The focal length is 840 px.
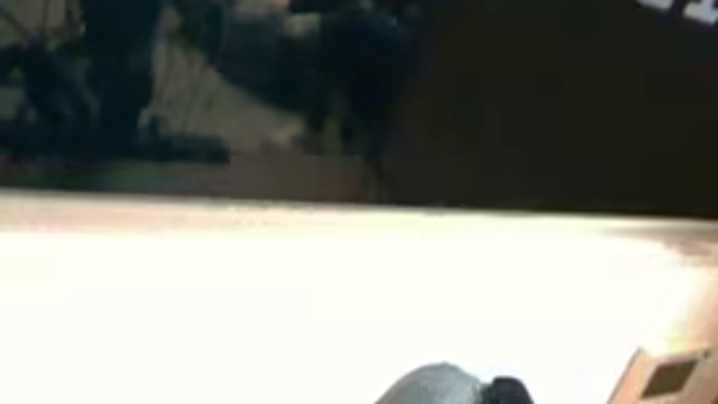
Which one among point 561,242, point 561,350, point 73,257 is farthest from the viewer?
point 561,350

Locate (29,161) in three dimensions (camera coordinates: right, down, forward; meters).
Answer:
(-0.200, -0.026, 0.553)

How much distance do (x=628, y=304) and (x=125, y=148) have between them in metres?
0.539

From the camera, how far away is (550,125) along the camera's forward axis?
2.421 ft

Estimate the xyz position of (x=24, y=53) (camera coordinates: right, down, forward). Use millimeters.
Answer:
(-193, -88, 517)

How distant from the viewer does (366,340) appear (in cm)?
71.0

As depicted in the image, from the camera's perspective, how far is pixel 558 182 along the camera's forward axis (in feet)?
2.568

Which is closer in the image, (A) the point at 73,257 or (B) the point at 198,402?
(A) the point at 73,257

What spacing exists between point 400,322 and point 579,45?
0.281 meters

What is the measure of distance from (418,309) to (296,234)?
14.1 cm

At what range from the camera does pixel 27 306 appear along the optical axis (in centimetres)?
55.8

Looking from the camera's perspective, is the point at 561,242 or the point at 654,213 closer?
the point at 561,242

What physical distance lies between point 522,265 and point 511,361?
0.117m

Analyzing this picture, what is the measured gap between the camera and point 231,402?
2.231 feet

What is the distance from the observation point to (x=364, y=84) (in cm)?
62.9

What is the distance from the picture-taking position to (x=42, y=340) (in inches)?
22.63

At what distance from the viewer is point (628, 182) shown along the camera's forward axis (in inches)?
32.68

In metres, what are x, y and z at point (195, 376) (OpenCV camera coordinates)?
(-0.115, 0.126, 0.648)

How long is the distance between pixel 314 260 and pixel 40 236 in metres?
0.188

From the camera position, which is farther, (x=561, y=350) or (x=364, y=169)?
(x=561, y=350)

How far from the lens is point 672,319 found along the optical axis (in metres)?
0.924

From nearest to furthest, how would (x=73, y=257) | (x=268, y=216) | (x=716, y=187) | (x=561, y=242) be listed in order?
(x=73, y=257) < (x=268, y=216) < (x=561, y=242) < (x=716, y=187)

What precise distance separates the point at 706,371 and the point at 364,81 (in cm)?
65.2
